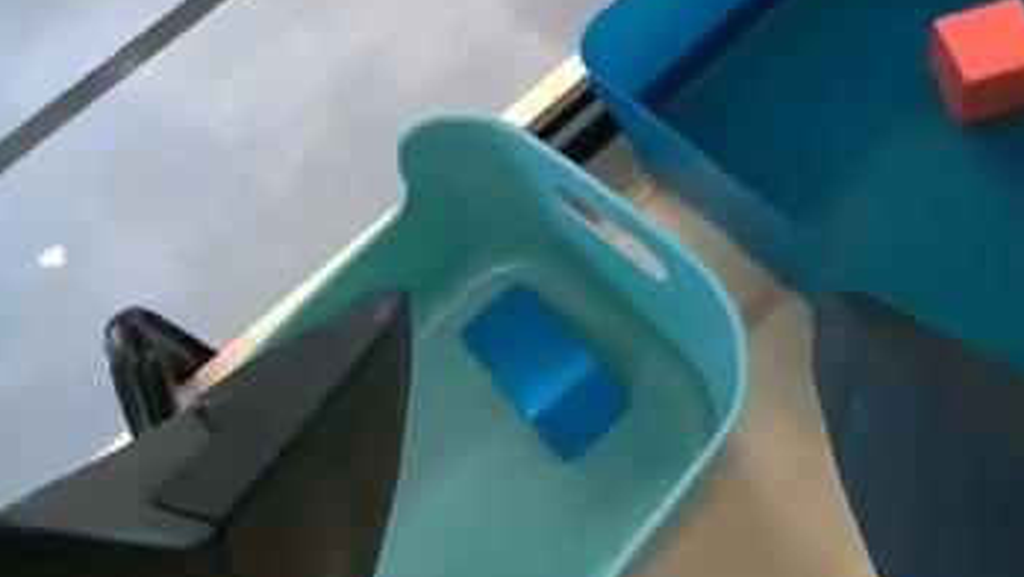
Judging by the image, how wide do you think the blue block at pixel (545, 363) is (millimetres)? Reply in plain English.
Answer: The blue block at pixel (545, 363) measures 31 millimetres across.
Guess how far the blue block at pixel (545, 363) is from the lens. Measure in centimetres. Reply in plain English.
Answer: The estimated depth of the blue block at pixel (545, 363) from the camera is 32.2 centimetres.
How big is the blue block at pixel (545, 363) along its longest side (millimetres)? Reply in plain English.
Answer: Measured along its longest side, the blue block at pixel (545, 363) is about 61 millimetres.
